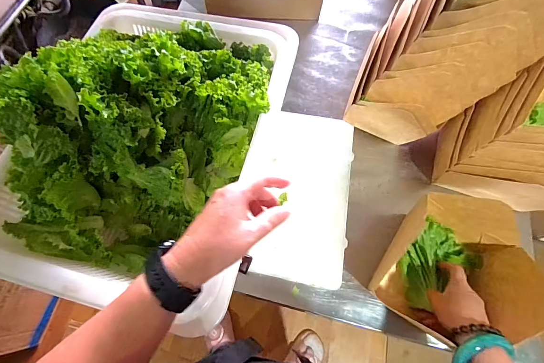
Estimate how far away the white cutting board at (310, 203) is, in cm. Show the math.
Endpoints: (302, 114), (288, 280)
Physical size ≈ 30.7 cm
Apparent size = √((302 - 288)² + (280 - 114)²) = 167 px
Focal length ≈ 300 px
Distance = focal length × physical size / apparent size = 300 × 30.7 / 167 = 55.1 cm
